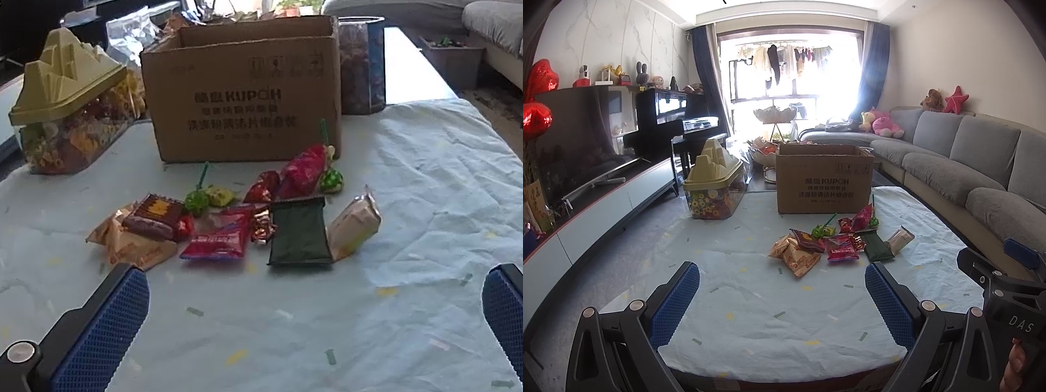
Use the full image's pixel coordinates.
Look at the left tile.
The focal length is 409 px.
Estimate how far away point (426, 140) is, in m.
0.52
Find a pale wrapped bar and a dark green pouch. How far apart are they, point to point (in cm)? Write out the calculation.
Pale wrapped bar: pixel (354, 232), depth ≈ 32.4 cm
Dark green pouch: pixel (301, 235), depth ≈ 34.6 cm
Gap across the image ≈ 4.5 cm
Depth gap = 34.6 - 32.4 = 2.2 cm
Total distance = sqrt(gap across the image^2 + depth gap^2) = sqrt(4.5^2 + 2.2^2) = 5.0 cm
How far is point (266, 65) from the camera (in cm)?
43.6
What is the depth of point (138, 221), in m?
0.33
